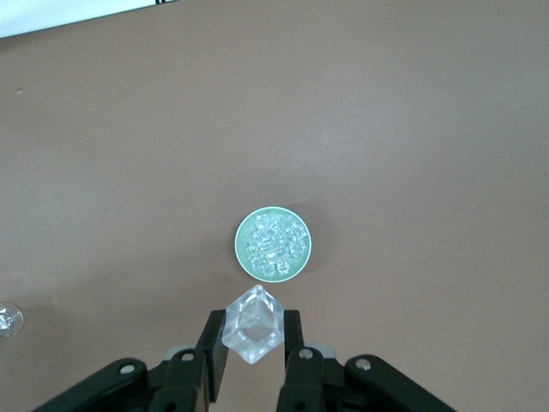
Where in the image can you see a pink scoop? Pink scoop not found
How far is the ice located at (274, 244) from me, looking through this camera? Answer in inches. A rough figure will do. 24
